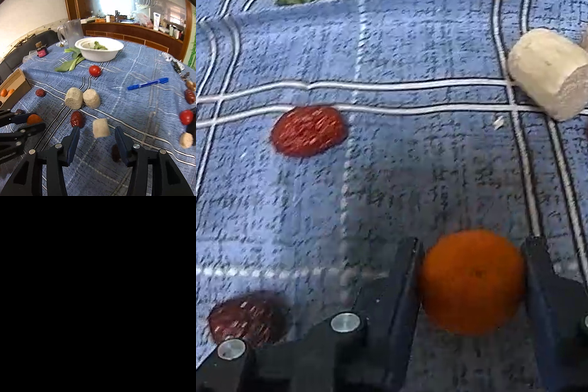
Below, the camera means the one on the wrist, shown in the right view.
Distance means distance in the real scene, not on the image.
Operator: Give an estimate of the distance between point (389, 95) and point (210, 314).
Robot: 11.5 centimetres.
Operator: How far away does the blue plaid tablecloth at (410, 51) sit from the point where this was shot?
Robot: 17.7 centimetres.
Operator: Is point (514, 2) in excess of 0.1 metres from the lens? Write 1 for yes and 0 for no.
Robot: 1
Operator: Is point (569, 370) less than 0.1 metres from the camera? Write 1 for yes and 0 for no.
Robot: 1
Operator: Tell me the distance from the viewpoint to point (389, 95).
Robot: 16.5 centimetres.
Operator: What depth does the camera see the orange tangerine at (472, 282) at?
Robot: 9.9 centimetres.
